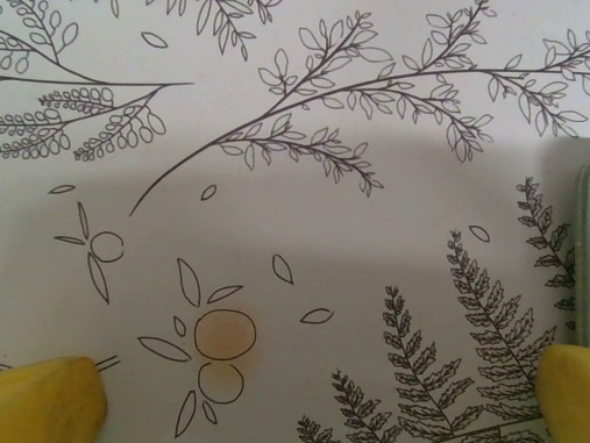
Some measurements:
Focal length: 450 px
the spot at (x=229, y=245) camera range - 0.10 m
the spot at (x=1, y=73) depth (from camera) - 0.09 m
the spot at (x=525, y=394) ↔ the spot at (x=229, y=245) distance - 0.07 m
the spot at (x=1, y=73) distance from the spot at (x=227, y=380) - 0.08 m
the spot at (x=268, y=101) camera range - 0.09 m
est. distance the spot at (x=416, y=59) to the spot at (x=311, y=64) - 0.02 m
